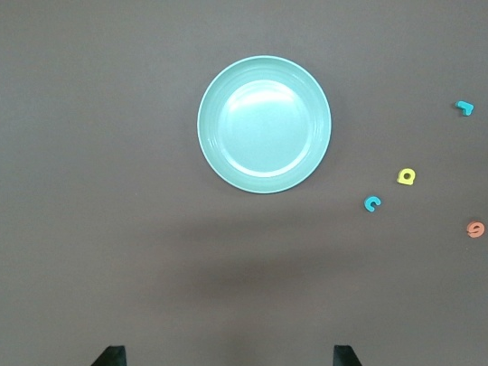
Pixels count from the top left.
Measure the width of the plate at <265, 112> from the image. [millimeters]
Answer:
194 mm
Estimate the camera's range to the plate at <265, 112>. [millimeters]
Answer:
527 mm
